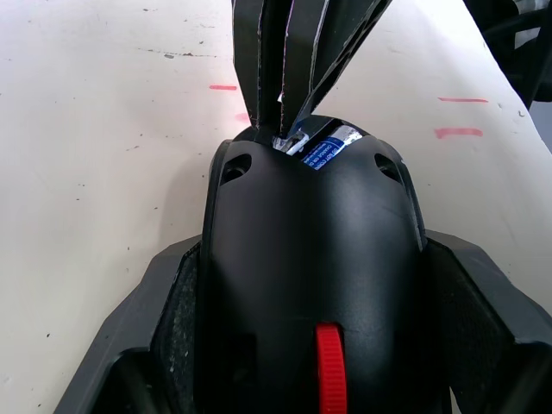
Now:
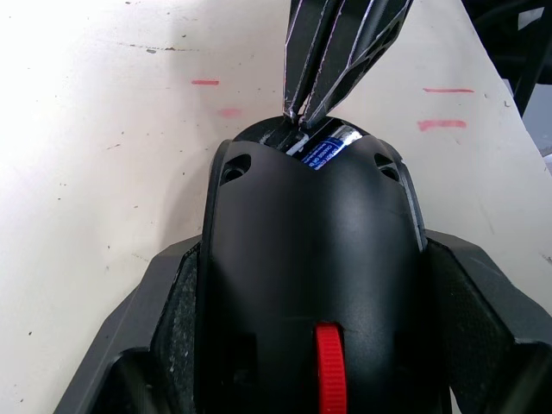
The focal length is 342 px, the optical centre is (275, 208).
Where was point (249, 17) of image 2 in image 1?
hidden
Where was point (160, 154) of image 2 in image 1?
[179, 157]
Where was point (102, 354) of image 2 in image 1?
on the gripper
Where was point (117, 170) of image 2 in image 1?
[136, 171]
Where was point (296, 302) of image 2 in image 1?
moved
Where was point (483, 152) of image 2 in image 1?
[500, 160]
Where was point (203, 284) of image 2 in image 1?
on the gripper
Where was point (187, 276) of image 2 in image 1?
on the gripper
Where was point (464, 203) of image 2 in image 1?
[484, 209]
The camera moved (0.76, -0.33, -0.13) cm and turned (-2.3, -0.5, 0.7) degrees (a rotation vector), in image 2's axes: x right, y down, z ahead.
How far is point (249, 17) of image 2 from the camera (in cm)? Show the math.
In image 1: hidden, so can't triangulate
Depth ≈ 15.9 cm
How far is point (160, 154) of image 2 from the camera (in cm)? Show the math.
In image 1: (179, 157)
Lens distortion: small
Corrected for the turn = (179, 157) rotated by (2.3, 0.5, -0.7) degrees = (181, 144)
Shift in x = 181 − 160 = 21 px
Pixels from centre = 181 − 275 = -94 px
Depth = (focal length × move right − pixels from centre × move ahead) / shift = (342 × 0.76 − (-94) × (-0.13)) / 21 = (259.92 − 12.22) / 21 = 247.7 / 21 = 11.8 cm
